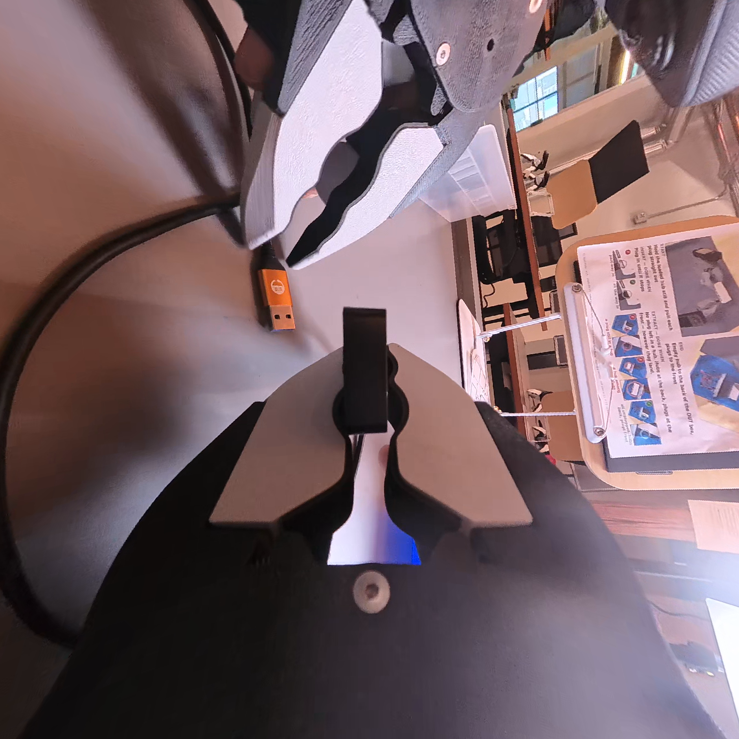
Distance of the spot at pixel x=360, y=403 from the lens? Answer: 7.4 cm
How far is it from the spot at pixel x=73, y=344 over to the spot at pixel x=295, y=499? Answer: 8.0 cm
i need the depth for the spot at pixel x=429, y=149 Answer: 14.5 cm
